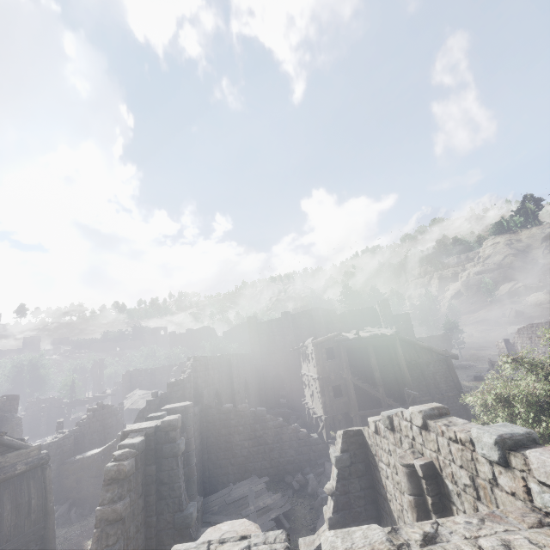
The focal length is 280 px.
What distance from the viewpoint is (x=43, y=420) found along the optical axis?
34.8m

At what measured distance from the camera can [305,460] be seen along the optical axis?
19203 mm

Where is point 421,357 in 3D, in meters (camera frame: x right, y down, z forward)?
(12.75, 7.14, 23.92)

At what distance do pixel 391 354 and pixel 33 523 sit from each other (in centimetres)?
2375

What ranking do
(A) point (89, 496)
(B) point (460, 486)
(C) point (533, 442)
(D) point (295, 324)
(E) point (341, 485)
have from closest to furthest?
(C) point (533, 442)
(B) point (460, 486)
(E) point (341, 485)
(A) point (89, 496)
(D) point (295, 324)

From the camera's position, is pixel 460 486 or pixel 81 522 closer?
pixel 460 486

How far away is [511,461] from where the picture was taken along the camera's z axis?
4.45 metres

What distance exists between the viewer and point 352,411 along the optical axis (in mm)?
20531

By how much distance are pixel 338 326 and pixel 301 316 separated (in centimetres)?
514

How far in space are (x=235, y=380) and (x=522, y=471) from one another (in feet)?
85.4

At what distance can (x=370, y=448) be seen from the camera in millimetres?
10805

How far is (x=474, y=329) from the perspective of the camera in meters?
70.6

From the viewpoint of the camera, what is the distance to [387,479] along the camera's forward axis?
31.4ft

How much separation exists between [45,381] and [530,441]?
7060cm

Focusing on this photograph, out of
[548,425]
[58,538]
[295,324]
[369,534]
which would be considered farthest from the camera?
[295,324]

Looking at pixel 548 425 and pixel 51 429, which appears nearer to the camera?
pixel 548 425

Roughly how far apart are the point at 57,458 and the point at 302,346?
20.2m

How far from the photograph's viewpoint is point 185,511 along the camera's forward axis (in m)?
10.6

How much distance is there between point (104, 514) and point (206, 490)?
39.4 ft

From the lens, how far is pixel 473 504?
17.9 feet

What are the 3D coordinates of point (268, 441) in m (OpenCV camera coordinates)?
(-0.46, 11.75, 19.44)

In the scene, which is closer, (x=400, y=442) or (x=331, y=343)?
(x=400, y=442)

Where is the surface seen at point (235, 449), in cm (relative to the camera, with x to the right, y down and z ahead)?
(-279, 1217, 1923)
